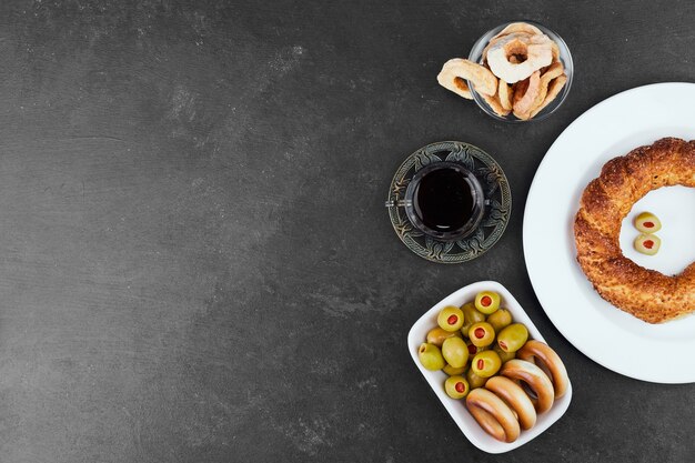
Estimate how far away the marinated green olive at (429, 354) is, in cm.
63.5
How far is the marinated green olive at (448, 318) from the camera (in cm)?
63.4
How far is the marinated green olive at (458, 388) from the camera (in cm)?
63.5
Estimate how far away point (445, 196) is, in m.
0.674
